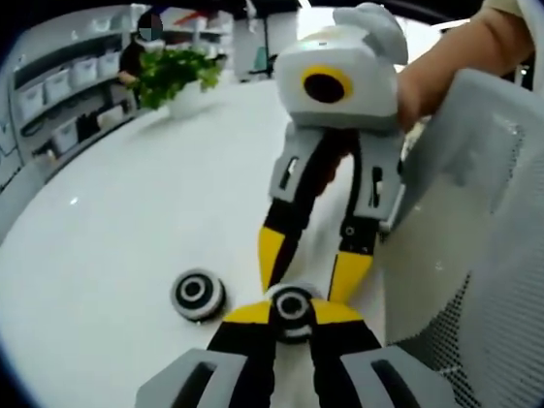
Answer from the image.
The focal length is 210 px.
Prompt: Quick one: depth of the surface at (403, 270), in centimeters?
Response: It's roughly 17.0cm from the lens.

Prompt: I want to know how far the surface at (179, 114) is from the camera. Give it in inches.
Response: 26.6in from the camera.

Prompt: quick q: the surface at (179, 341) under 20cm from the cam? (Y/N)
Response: Y.

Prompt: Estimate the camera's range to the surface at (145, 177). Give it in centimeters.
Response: Roughly 32.6cm from the viewpoint.

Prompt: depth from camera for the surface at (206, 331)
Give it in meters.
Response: Approximately 0.127m.

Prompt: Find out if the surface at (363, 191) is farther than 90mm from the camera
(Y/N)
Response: Y.

